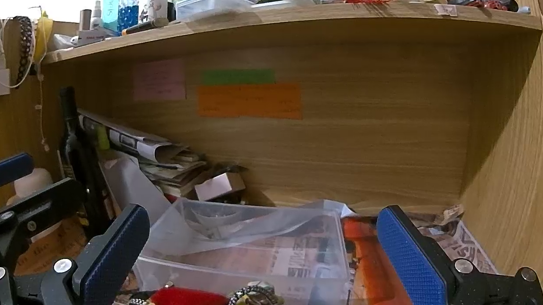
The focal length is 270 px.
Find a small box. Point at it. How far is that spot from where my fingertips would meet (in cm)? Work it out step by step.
Where the fingertips would meet: at (265, 208), depth ≈ 12.9 cm
Small box: at (226, 183), depth ≈ 47.2 cm
Ahead = object depth - fingertip depth = 47.2 - 12.9 = 34.3 cm
Right of the fingertips ≈ -6.5 cm
Down from the fingertips ≈ 5.3 cm
Straight-line distance = sqrt(ahead^2 + right^2 + down^2) = sqrt(34.3^2 + (-6.5)^2 + 5.3^2) = 35.3 cm
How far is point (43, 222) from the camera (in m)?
0.09
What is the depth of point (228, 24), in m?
0.26
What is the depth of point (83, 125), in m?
0.47
